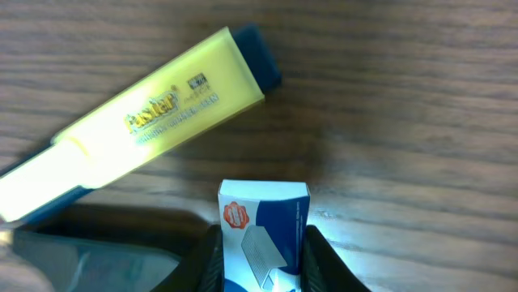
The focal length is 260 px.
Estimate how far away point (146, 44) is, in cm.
9.7
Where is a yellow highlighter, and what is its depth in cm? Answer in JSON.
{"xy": [211, 83], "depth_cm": 8.5}
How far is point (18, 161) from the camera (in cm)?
11.0
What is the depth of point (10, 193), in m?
0.10
